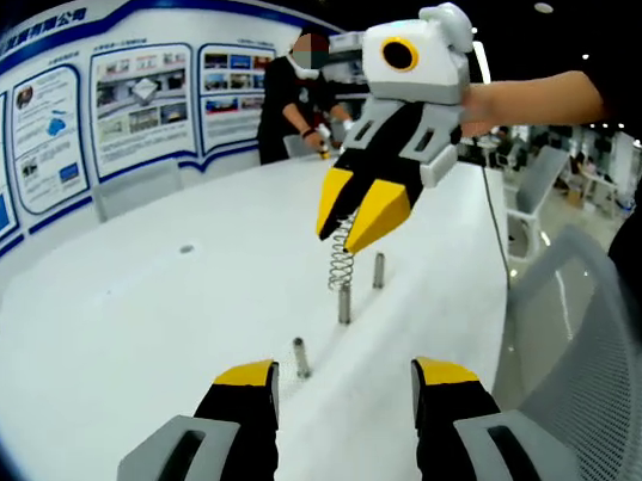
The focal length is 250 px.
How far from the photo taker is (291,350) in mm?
283

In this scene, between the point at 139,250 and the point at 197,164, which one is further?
the point at 197,164

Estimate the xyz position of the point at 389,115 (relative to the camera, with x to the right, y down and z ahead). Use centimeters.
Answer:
(5.1, -9.8, 17.4)

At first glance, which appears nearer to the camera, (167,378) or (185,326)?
(167,378)

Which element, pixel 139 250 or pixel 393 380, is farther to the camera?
pixel 139 250

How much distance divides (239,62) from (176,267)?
246.2 centimetres

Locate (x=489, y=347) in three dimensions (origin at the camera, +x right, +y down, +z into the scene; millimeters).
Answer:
(214, 139, 251)

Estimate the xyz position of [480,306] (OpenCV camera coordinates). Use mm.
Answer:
(239, 100, 320)

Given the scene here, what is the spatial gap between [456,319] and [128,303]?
0.534 metres

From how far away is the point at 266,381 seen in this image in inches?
3.36

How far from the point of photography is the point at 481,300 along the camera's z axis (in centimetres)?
33.2

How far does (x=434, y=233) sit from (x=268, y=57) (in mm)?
2734

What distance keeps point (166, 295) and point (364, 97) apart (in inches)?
97.17

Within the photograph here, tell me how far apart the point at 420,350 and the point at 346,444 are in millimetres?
146

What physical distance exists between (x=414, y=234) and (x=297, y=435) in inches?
18.36

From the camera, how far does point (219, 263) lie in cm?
46.0

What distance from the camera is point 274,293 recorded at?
380 mm

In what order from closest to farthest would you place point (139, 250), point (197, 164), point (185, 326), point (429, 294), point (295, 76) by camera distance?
point (185, 326) → point (429, 294) → point (139, 250) → point (295, 76) → point (197, 164)

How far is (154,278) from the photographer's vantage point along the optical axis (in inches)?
16.26

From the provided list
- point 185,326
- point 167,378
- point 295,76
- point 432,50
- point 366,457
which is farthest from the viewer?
point 295,76

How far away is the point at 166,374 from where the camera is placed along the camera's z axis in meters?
0.237

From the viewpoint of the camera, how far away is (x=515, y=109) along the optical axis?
172 millimetres

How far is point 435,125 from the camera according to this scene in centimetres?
15.0
